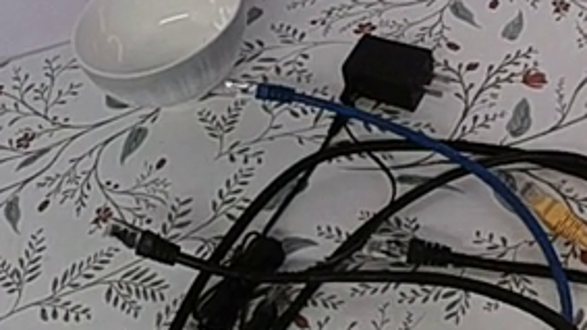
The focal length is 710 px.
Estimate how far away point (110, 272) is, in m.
0.405
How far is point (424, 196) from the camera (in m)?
0.384
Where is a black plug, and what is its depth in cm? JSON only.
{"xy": [384, 71], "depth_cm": 42.7}
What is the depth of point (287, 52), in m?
0.499
